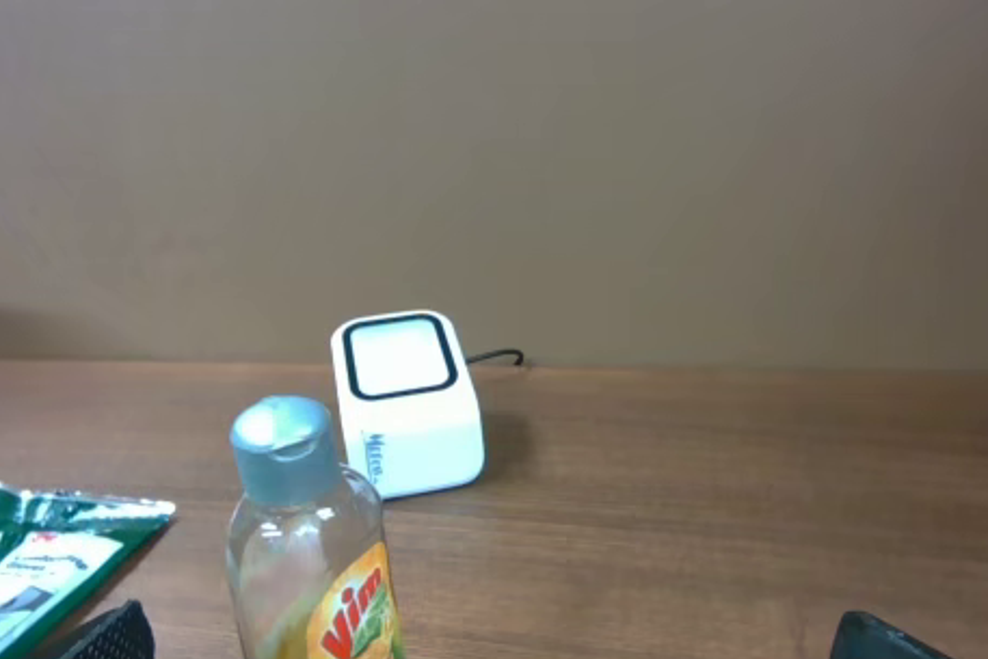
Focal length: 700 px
For a vector drawn from the bottle at pixel (308, 541) to the green packet at pixel (33, 549) in image coordinates, does its horizontal component point right or left?
Options: left | right
left
First claim: the bottle at pixel (308, 541) is not nearer the camera than the green packet at pixel (33, 549). Second claim: the green packet at pixel (33, 549) is not nearer the camera than the bottle at pixel (308, 541). Which is mistaken, the second claim or the first claim?
Options: the second claim | the first claim
the first claim
Suppose I flip the picture like a mirror. Where does the green packet at pixel (33, 549) land relative to the bottle at pixel (308, 541): left or right?
Options: left | right
right
Suppose both were swapped for identical balls at the same spots. Which ball would appear larger, the bottle at pixel (308, 541) or the green packet at pixel (33, 549)?
Options: the green packet | the bottle
the bottle
